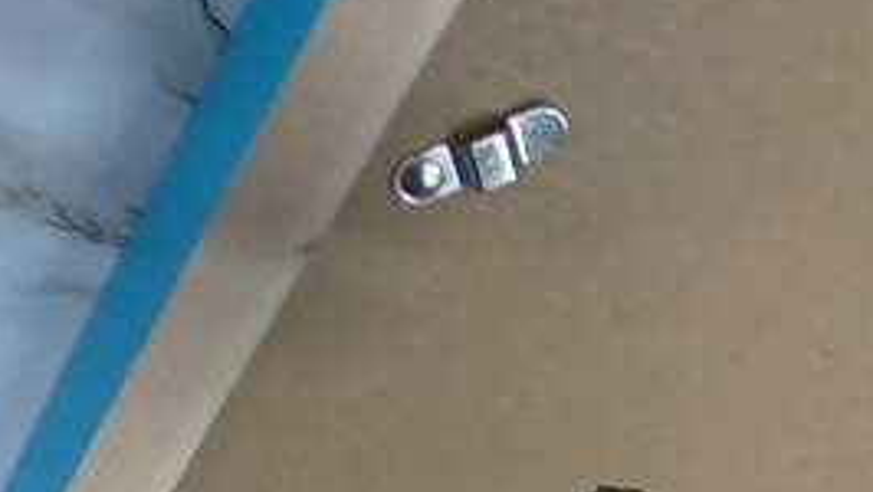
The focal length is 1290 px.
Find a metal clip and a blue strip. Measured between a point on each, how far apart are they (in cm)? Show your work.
Metal clip: pixel (477, 162), depth ~ 16.8 cm
Blue strip: pixel (136, 296), depth ~ 16.8 cm
Offset across the image ~ 4.8 cm
Depth offset = 16.8 - 16.8 = 0.0 cm
Total distance = sqrt(offset across the image**2 + depth offset**2) = sqrt(4.8**2 + 0.0**2) = 4.8 cm
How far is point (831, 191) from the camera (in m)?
0.187
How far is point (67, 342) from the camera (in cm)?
18.4
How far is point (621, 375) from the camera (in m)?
0.201
